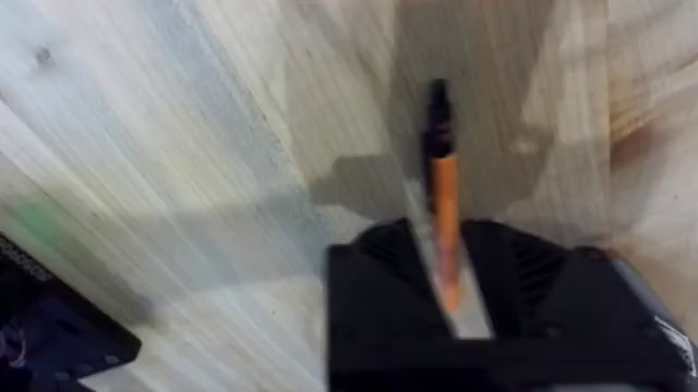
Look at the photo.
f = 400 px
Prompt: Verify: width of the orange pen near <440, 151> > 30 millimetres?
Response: No

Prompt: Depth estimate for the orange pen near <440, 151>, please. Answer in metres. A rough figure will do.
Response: About 0.18 metres

